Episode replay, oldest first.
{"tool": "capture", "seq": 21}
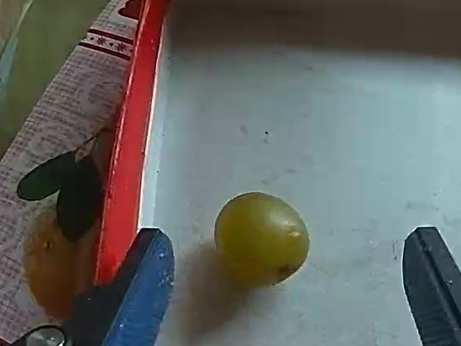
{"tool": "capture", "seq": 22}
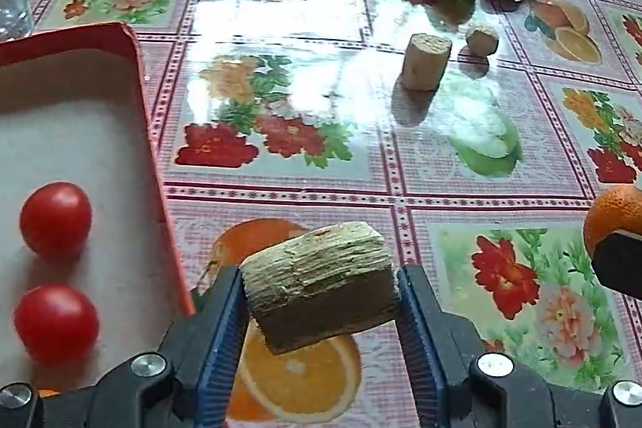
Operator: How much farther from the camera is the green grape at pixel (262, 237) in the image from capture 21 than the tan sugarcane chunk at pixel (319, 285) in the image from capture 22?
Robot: 33 mm
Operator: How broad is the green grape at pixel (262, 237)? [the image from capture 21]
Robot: 27 mm
